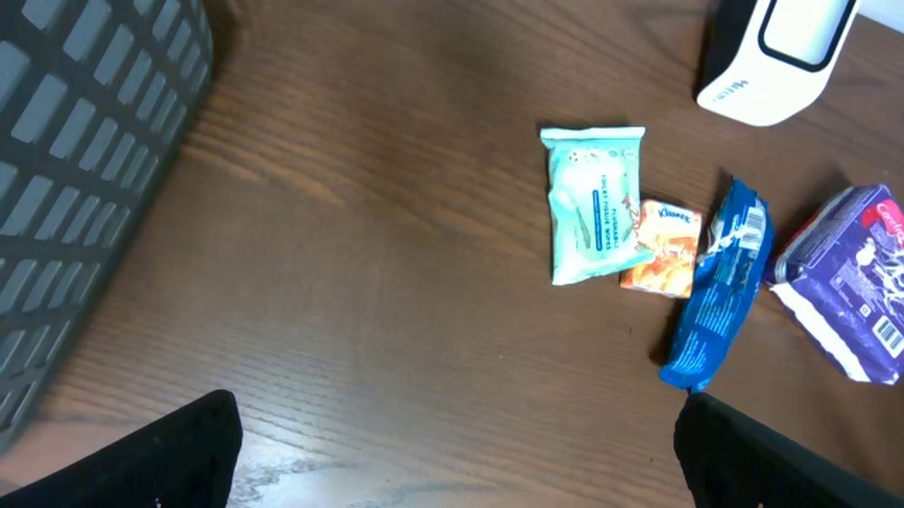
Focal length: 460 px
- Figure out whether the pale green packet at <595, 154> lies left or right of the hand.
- Right
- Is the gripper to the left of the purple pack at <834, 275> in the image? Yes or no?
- Yes
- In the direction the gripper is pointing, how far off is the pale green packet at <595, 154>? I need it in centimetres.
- 29.9cm
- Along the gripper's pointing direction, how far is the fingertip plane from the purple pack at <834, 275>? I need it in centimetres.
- 25.9cm
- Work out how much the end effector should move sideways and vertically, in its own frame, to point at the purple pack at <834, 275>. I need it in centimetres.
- 31.2cm to the right / 10.8cm down
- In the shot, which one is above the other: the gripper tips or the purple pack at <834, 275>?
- The purple pack at <834, 275>
